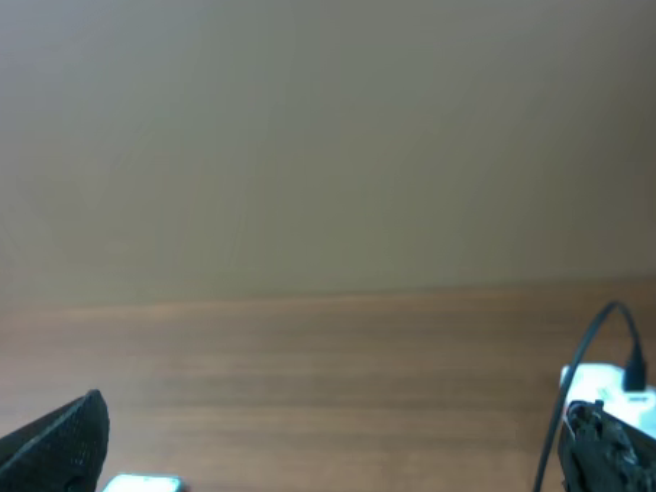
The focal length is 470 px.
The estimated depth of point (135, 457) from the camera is 43.7 centimeters.
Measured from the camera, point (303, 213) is 64.7 centimeters away.
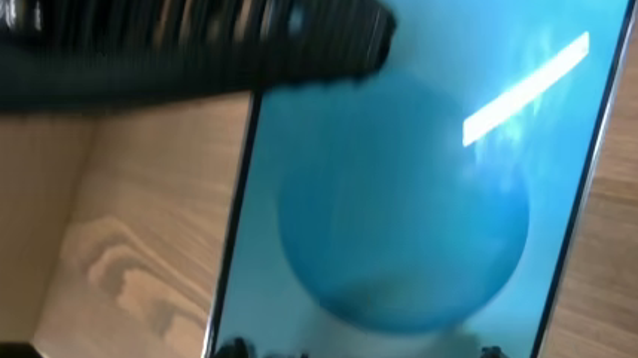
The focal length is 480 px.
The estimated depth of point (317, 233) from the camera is 10.4 centimeters.
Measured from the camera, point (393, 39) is 9.8 centimeters away.
